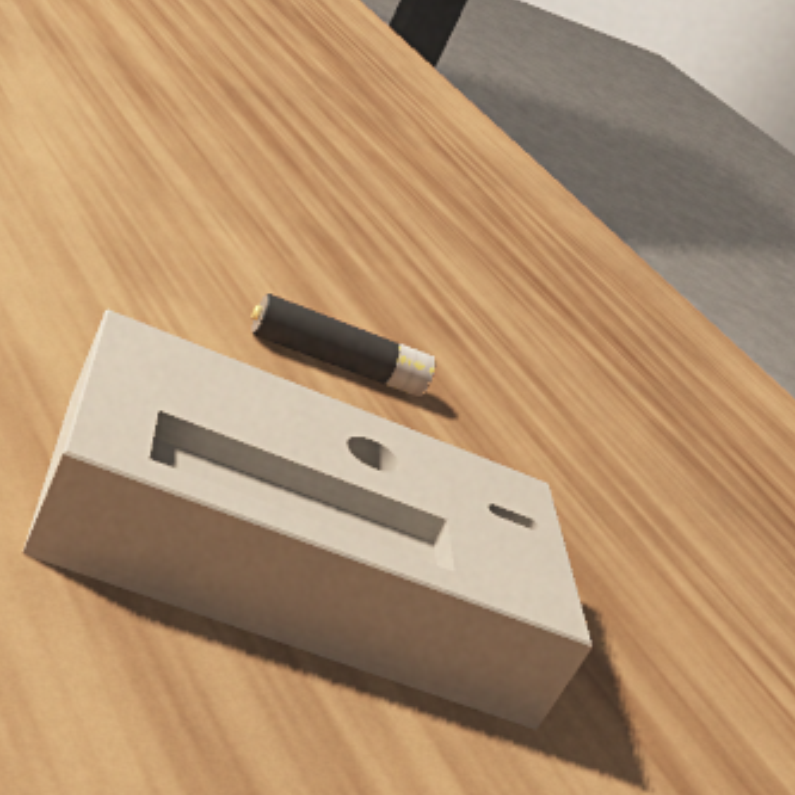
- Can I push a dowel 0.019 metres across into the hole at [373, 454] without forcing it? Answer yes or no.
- No.
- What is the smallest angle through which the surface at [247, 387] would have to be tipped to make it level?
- About 0 deg.
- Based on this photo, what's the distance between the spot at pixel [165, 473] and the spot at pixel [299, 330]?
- About 0.111 metres.
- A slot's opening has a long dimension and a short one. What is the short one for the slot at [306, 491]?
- About 0.017 metres.
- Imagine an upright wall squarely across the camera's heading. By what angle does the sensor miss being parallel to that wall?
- About 24 deg.
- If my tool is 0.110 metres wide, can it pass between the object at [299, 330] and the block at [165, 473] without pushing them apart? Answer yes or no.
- No.
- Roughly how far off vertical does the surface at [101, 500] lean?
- About 0 deg.
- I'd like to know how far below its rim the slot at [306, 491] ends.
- About 0.005 metres.
